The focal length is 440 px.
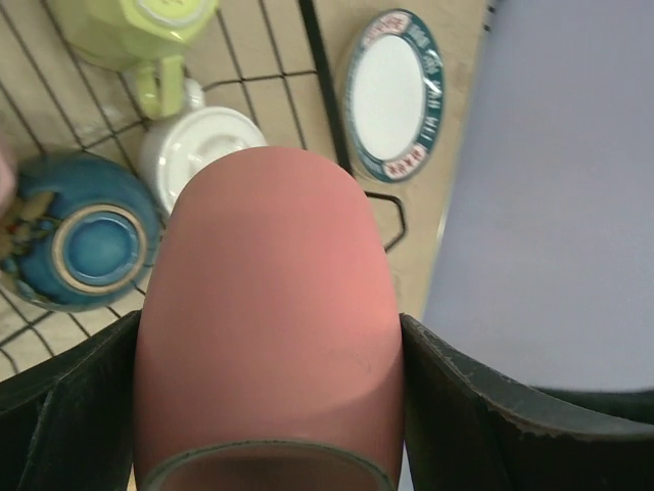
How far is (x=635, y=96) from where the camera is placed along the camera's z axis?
640 millimetres

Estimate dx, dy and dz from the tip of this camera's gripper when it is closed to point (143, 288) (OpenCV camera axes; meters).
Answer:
(-0.155, 0.016, 0.255)

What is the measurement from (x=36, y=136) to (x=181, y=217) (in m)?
0.271

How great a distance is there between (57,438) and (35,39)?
33.2 centimetres

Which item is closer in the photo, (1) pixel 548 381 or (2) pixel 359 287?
(2) pixel 359 287

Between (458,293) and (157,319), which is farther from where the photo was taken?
(458,293)

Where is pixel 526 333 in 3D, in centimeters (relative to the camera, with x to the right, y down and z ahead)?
(31.8, 14.2, 72.4)

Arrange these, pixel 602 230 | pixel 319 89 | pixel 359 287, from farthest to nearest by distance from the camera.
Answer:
pixel 602 230 > pixel 319 89 > pixel 359 287

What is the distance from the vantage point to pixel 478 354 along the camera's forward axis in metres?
0.777

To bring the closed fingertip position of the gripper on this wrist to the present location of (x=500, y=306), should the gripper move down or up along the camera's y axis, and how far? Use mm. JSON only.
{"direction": "down", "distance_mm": 77}

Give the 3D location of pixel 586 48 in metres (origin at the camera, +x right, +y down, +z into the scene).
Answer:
(0.386, -0.294, 0.683)

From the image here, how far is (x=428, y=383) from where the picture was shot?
107mm

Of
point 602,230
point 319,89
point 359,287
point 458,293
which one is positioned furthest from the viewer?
point 458,293

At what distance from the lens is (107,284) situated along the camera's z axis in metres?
0.289

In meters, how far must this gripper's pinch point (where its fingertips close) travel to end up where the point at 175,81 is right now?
0.209

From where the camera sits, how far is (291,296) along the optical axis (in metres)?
0.100

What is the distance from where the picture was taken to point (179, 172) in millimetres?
329

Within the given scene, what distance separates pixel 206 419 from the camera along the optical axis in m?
0.086

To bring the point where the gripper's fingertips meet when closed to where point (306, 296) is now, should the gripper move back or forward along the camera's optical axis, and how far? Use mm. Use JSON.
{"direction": "back", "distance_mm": 46}

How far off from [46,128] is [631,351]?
0.742m

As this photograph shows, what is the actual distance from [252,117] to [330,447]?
40.9 cm

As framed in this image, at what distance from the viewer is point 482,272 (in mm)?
777

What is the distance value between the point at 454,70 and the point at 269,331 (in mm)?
688

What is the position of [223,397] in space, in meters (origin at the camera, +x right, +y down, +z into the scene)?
(-0.021, 0.031, 0.088)

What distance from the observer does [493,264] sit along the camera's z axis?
76.6 cm

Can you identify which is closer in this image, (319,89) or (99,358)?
(99,358)

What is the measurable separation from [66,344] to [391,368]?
0.360m
